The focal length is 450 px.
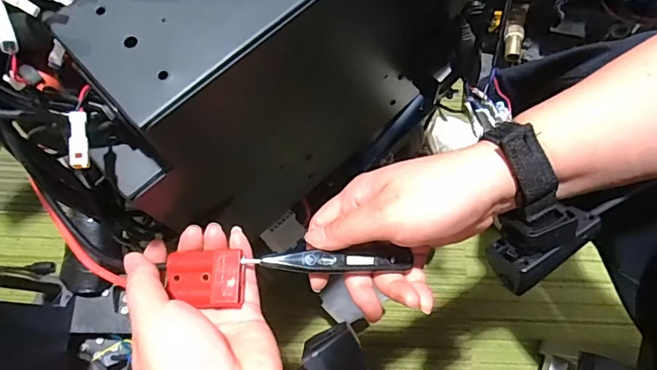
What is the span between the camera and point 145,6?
221 millimetres

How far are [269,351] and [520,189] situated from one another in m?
0.170

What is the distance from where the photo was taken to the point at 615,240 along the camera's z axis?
394 mm

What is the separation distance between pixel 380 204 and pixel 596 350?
68.7cm

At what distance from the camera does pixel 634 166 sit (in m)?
0.276

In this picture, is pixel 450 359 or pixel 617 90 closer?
pixel 617 90

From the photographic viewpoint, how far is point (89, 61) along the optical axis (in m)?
0.209

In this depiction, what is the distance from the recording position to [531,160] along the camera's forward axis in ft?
0.835

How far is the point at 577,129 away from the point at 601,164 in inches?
1.11

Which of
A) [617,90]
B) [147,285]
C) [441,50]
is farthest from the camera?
[441,50]

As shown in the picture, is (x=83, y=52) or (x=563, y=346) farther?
(x=563, y=346)

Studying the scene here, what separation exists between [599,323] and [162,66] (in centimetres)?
81.6

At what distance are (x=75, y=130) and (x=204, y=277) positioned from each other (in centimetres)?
11.7

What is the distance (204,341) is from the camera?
0.221 meters

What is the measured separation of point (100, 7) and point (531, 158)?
0.792 ft

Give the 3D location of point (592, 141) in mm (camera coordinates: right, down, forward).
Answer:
(156, -25, 263)

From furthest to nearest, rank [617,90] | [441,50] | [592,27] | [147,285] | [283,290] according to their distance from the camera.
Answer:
[592,27] > [283,290] > [441,50] > [617,90] > [147,285]

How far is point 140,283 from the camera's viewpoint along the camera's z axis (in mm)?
245

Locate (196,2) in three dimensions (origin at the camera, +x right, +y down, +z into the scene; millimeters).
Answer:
(-66, -91, 223)

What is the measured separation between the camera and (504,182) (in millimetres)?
259

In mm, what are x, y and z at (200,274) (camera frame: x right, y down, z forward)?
(-80, 56, 280)

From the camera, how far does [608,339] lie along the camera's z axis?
74.7 cm

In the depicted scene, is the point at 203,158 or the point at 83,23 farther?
the point at 203,158
